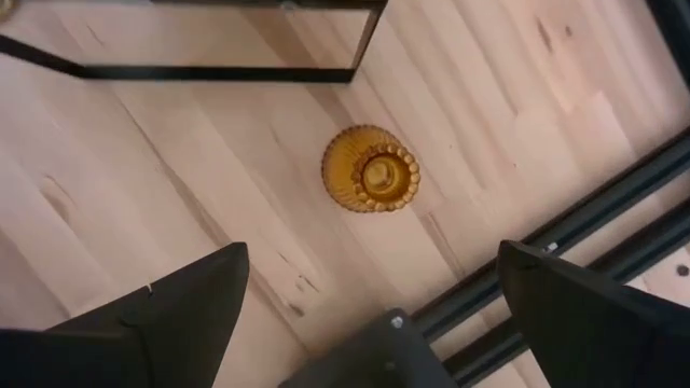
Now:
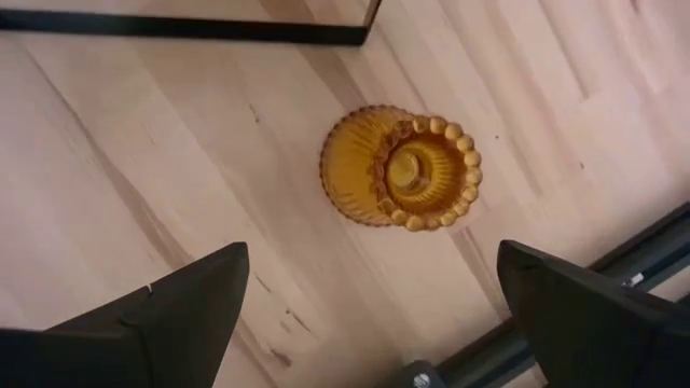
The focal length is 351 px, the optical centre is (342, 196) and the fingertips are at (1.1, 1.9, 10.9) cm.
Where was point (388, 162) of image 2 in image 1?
[363, 171]
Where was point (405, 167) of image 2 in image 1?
[378, 171]
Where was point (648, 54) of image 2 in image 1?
[560, 82]
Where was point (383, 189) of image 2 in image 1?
[360, 188]
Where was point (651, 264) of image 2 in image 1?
[562, 236]
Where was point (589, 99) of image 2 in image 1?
[518, 116]
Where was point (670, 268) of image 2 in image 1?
[575, 239]
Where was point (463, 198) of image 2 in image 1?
[409, 191]
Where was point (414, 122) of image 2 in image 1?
[378, 146]
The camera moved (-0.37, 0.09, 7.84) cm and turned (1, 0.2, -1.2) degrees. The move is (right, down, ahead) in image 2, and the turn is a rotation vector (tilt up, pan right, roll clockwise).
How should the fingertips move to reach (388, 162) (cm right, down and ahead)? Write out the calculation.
In image 1: (363, 171)
Lens distortion: small
With the camera's turn undone = (363, 171) rotated by (-1, -0.2, 1.2) degrees = (362, 178)
Disparity in x = 362 - 388 = -26 px
Pixels from centre = 362 - 342 = 20 px
Depth = (focal length · move right - pixels from centre · move ahead) / disparity = (351 · (-0.37) - 20 · 7.84) / (-26) = (-129.87 - 156.8) / (-26) = -286.67 / (-26) = 11.0 cm
Right of the camera = (x - centre x) · depth / focal length = (388 - 342) · 11.0 / 351 = 1.4 cm
Down from the camera = (y - centre y) · depth / focal length = (162 - 196) · 11.0 / 351 = -1.1 cm
Offset = (right, down, depth) - fingertips = (1.4, -1.1, 11.0) - (1.1, 1.9, 10.9) = (0.3, -3.0, 0.1) cm
Between the fingers? no
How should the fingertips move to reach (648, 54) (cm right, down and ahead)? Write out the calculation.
In image 1: (560, 82)
Lens distortion: small
With the camera's turn undone = (560, 82) rotated by (-1, -0.2, 1.2) degrees = (559, 94)
Disparity in x = 559 - 648 = -89 px
Pixels from centre = 559 - 342 = 217 px
Depth = (focal length · move right - pixels from centre · move ahead) / disparity = (351 · (-0.37) - 217 · 7.84) / (-89) = (-129.87 - 1701.28) / (-89) = -1831.15 / (-89) = 20.6 cm
Right of the camera ≈ 18.2 cm
Down from the camera ≈ -8.4 cm
Offset = (right, down, depth) - fingertips = (18.2, -8.4, 20.6) - (1.1, 1.9, 10.9) = (17.1, -10.3, 9.7) cm
Between the fingers? no
